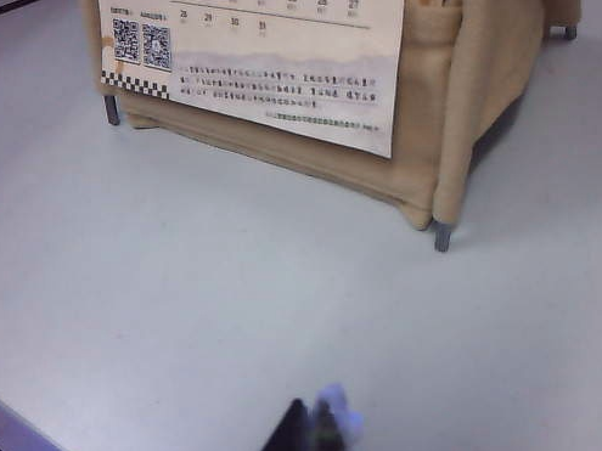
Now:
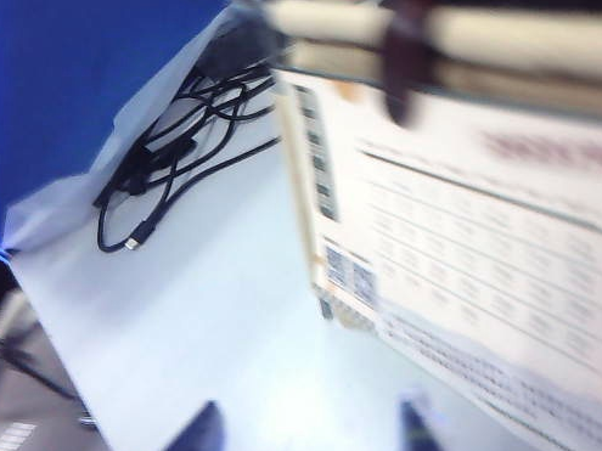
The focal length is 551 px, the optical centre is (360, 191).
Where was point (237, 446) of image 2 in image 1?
[13, 241]
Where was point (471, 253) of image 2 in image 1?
out of view
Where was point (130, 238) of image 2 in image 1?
out of view
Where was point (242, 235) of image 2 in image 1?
[9, 74]
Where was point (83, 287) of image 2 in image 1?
out of view
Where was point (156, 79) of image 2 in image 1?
out of view
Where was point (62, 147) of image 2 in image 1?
out of view
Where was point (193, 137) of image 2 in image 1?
out of view
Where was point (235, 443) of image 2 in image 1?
[10, 239]
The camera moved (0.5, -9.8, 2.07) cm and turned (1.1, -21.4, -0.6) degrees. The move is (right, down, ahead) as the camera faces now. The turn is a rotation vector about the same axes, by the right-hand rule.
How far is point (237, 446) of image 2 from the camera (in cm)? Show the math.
Match in image 1: (13, 241)
Lens distortion: small
Without the rotation = (13, 241) rotated by (-1.1, 21.4, 0.6) degrees = (254, 242)
Parallax in y = 242 − 446 = -204 px
Pixels from centre = 242 − 191 = 51 px
Depth = (focal length × move down − pixels from centre × move ahead) ÷ parallax = (551 × (-9.8) − 51 × 2.07) ÷ (-204) = (-5399.8 − 105.57) ÷ (-204) = -5505.37 ÷ (-204) = 27.0 cm
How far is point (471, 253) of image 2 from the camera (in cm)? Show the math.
Match in image 1: out of view, so can't triangulate
Depth ≈ 17.3 cm
